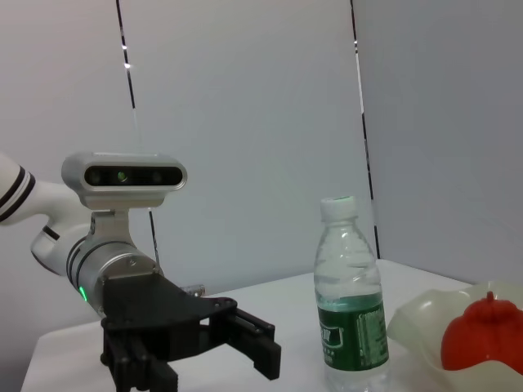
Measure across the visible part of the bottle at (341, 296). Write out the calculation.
True size ≈ 5.7 cm
Opposite edges: (316, 299), (381, 292)
Size in pixels = sqrt((381 - 316)^2 + (299 - 292)^2) = 65 px
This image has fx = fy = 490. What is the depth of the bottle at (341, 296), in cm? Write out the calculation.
Distance = focal length * true size / size in pixels = 490 * 5.7 / 65 = 43.0 cm
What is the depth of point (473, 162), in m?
0.680
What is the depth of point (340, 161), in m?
0.907
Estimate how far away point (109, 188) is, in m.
0.350
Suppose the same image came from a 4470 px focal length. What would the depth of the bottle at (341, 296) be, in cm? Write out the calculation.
Distance = focal length * true size / size in pixels = 4470 * 5.7 / 65 = 392.0 cm
